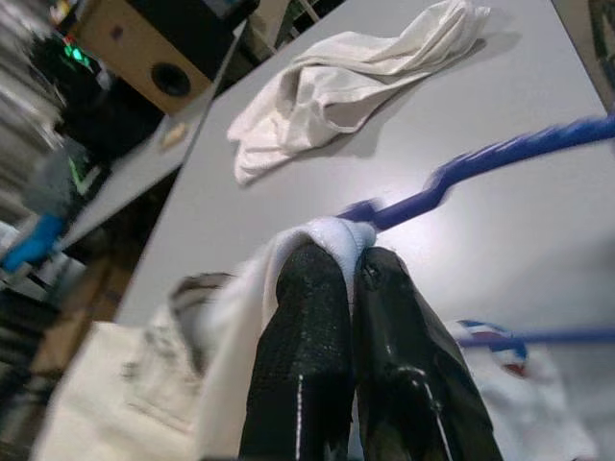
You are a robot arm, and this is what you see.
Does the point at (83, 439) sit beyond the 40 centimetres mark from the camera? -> No
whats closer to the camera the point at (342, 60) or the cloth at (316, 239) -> cloth at (316, 239)
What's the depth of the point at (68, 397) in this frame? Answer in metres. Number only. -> 0.339
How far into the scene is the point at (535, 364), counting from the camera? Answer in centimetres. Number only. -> 22.6
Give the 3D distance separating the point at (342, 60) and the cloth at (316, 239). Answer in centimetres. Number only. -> 45.7
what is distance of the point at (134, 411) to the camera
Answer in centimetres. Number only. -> 28.3
